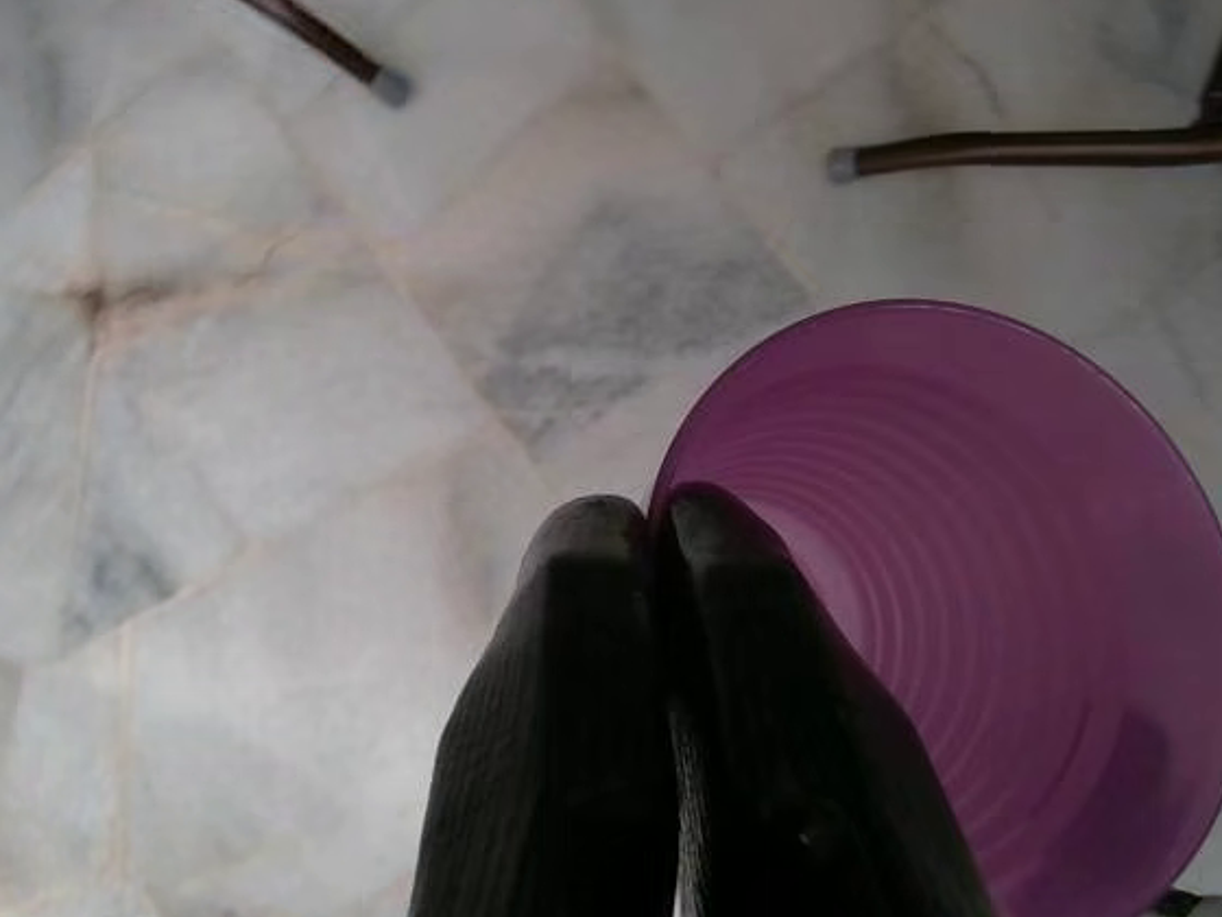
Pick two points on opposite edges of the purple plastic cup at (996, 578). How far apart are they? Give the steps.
Real span ≈ 7.5 cm
Edges: (795, 326), (1203, 836)
Apparent span = sqrt((1203 - 795)^2 + (836 - 326)^2) = 653 px
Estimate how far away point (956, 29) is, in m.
0.770
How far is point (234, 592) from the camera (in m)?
0.722
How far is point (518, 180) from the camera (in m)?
0.725
